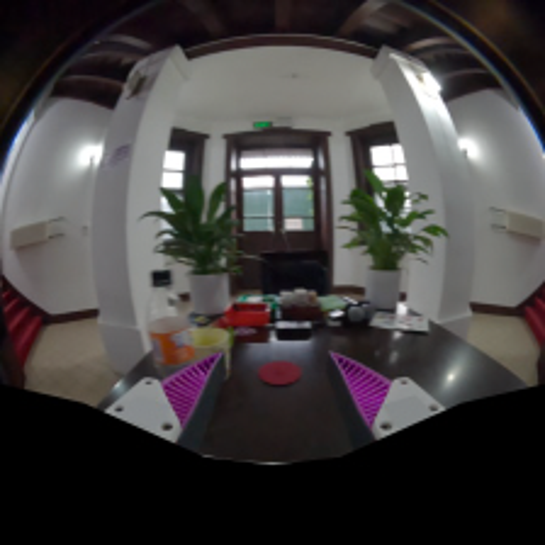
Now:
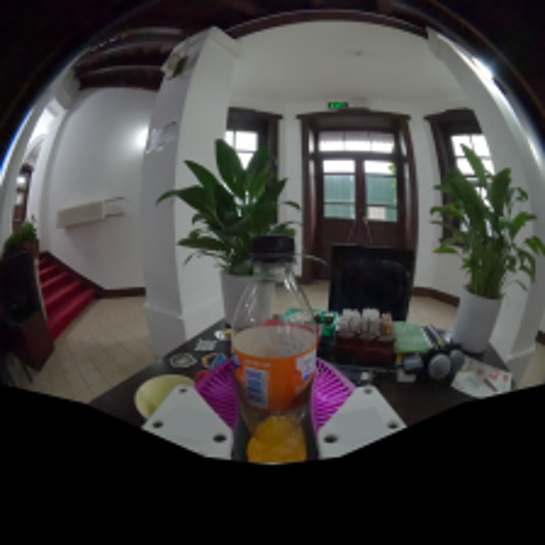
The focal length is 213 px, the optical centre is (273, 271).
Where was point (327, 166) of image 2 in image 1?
[247, 183]
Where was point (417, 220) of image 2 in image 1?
[332, 226]
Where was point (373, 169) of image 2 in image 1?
[290, 183]
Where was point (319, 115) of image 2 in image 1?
[245, 134]
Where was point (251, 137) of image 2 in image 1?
[179, 157]
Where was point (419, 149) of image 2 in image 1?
[337, 162]
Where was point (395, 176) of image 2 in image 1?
[311, 188]
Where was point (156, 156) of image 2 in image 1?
[110, 176]
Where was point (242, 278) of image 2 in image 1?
[210, 276]
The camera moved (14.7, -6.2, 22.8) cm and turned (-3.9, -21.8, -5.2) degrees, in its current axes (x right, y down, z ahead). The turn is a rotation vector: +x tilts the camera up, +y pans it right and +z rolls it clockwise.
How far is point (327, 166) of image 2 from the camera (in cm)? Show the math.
In image 1: (247, 183)
Lens distortion: too large to triangulate
Estimated depth ≈ 334.3 cm
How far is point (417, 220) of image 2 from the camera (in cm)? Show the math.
In image 1: (332, 226)
Lens distortion: too large to triangulate
Estimated depth ≈ 256.0 cm
